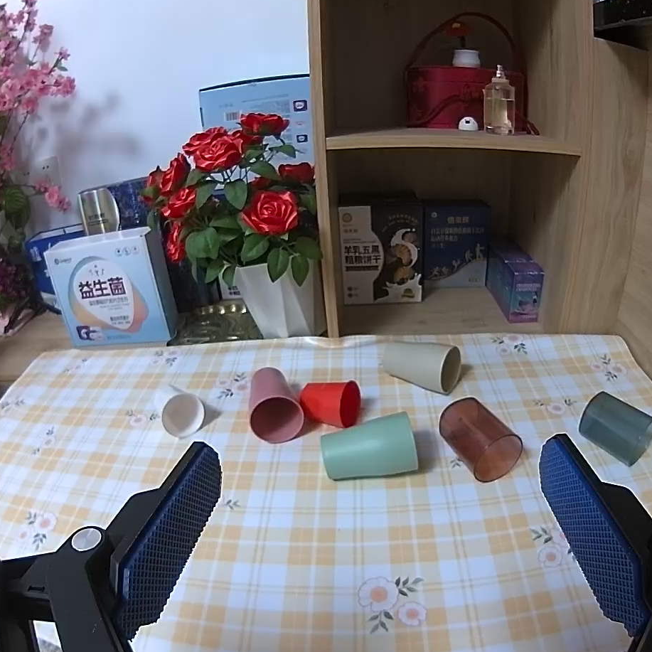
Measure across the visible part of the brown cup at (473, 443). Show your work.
True size ≈ 6.3 cm
Opposite edges: (460, 457), (499, 418)
Apparent size = √((499 - 460)² + (457 - 418)²) = 55 px
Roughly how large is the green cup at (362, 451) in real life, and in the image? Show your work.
True size ≈ 10.3 cm
Opposite edges: (323, 460), (414, 440)
Apparent size = √((414 - 323)² + (460 - 440)²) = 93 px
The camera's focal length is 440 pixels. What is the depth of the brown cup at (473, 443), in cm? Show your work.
Distance from the camera = focal length · true size / apparent size = 440 · 6.3 / 55 = 50.4 cm
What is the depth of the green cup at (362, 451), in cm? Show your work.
Distance from the camera = focal length · true size / apparent size = 440 · 10.3 / 93 = 48.7 cm
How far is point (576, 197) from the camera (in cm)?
65.4
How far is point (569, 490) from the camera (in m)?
0.094
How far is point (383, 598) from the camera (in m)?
0.362
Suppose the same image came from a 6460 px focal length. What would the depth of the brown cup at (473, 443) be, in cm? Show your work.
Distance from the camera = focal length · true size / apparent size = 6460 · 6.3 / 55 = 740.0 cm
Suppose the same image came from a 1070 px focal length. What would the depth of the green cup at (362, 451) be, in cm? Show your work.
Distance from the camera = focal length · true size / apparent size = 1070 · 10.3 / 93 = 118.5 cm
